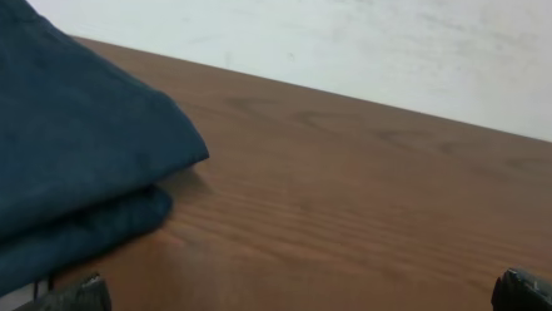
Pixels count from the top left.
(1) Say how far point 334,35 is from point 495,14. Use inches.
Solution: 9 inches
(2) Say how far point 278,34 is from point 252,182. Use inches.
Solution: 11 inches
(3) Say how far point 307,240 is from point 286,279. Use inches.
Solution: 2 inches
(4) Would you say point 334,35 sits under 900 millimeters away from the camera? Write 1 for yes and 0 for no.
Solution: 1
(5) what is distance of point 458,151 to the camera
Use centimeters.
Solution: 54 centimeters
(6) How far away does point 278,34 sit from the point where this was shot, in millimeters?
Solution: 578 millimeters
